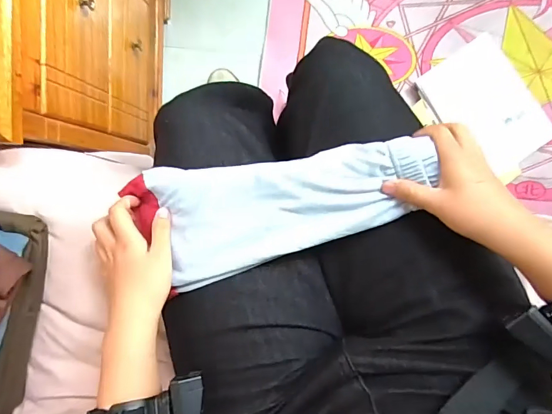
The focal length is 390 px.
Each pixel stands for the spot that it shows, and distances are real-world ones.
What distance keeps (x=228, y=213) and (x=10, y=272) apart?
264mm

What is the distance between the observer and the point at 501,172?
0.943 meters

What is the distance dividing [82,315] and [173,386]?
0.209m

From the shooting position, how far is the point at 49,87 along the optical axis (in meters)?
0.551

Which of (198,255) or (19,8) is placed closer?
(198,255)

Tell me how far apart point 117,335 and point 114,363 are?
0.025 metres

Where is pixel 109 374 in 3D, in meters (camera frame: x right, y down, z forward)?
(-0.152, 0.152, 0.357)

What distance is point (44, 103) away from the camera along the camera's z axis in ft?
1.788

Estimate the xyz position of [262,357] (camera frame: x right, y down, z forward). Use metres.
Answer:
(-0.013, 0.150, 0.389)

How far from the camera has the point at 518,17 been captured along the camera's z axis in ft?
3.011

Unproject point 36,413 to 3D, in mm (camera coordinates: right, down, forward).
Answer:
(-313, 269, 512)

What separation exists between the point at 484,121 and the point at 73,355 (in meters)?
0.963

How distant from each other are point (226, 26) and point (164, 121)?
0.603 metres

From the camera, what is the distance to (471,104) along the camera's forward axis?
3.062 feet

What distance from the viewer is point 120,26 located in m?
0.751

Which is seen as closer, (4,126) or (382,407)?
(382,407)

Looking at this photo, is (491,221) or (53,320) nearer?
(491,221)

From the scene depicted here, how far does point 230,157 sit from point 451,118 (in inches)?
26.88

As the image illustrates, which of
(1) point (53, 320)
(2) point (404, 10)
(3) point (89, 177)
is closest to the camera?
(1) point (53, 320)

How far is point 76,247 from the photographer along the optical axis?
0.506 m

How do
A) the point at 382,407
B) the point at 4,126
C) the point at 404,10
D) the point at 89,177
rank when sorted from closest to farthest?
the point at 382,407 < the point at 4,126 < the point at 89,177 < the point at 404,10

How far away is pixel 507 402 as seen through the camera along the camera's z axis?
1.142 feet

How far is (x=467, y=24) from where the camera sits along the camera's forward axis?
0.915 metres
